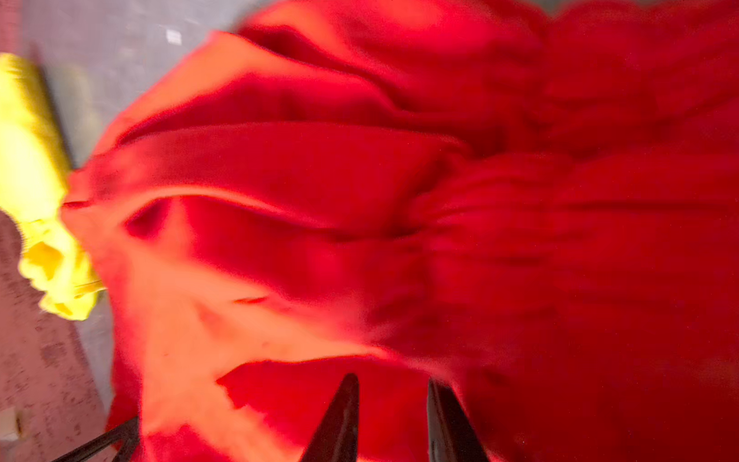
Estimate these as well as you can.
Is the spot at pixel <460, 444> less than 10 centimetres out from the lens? Yes
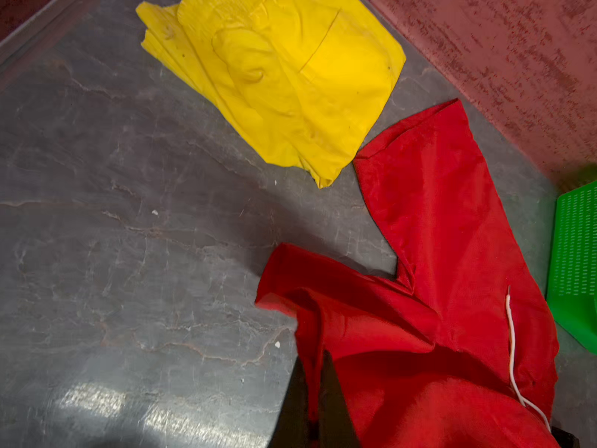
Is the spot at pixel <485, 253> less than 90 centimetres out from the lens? Yes
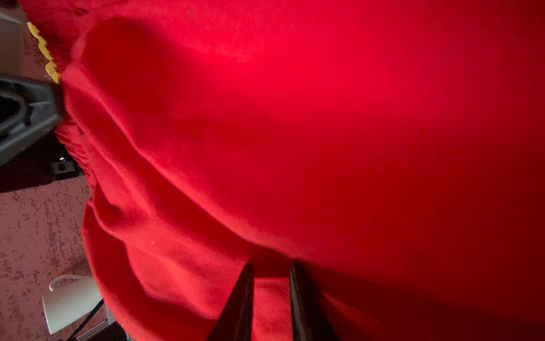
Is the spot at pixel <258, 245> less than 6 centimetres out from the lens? No
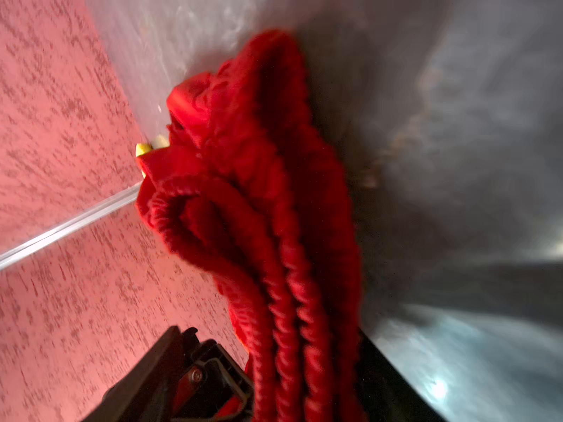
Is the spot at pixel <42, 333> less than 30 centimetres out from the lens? No
